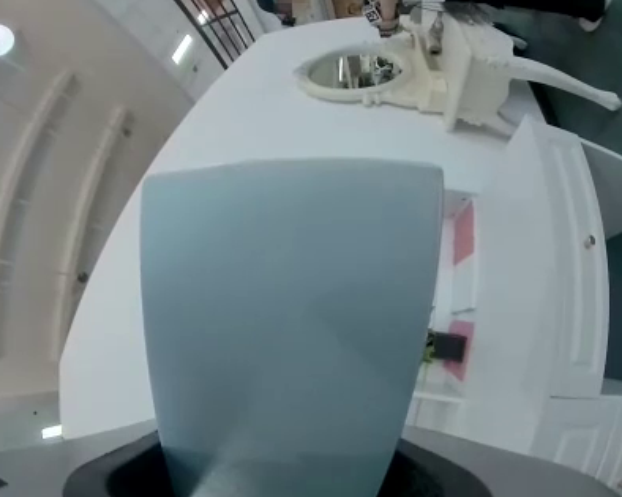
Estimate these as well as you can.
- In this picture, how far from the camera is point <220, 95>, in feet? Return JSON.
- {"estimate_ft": 5.8}
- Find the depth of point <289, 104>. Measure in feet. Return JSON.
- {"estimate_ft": 5.0}
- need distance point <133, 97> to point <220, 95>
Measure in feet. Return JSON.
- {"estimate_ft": 14.3}
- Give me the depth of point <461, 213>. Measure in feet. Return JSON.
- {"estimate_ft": 3.1}
